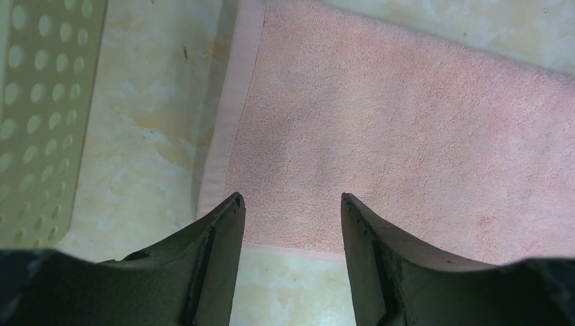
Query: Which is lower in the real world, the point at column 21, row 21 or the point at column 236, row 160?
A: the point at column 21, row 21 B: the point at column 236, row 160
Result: B
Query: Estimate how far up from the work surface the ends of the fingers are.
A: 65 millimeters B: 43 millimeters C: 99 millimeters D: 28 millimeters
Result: A
